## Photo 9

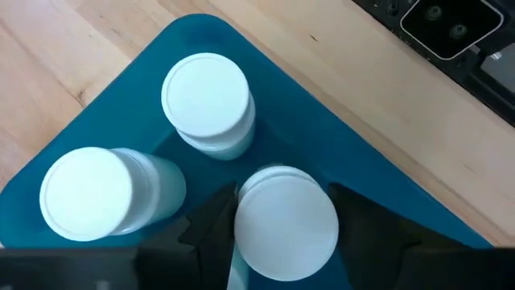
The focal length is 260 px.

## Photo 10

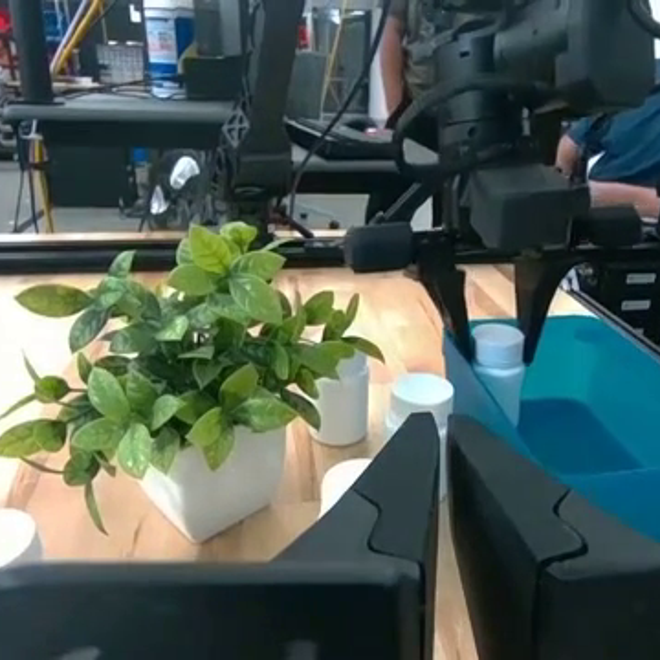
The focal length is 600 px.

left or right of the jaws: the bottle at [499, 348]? right
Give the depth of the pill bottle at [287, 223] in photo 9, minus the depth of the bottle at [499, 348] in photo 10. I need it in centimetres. -31.3
